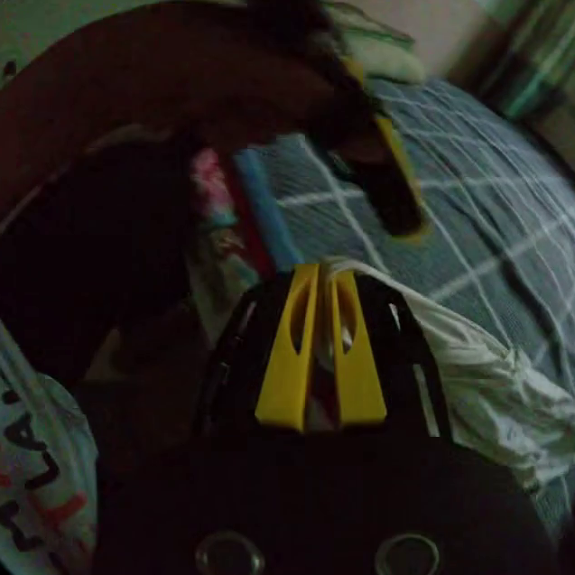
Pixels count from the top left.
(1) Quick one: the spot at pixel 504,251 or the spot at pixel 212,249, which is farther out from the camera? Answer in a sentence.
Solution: That would be the spot at pixel 504,251.
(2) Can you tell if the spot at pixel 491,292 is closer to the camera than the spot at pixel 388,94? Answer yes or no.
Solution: Yes.
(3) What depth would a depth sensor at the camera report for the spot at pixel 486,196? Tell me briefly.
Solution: Looks like 41.4 cm.
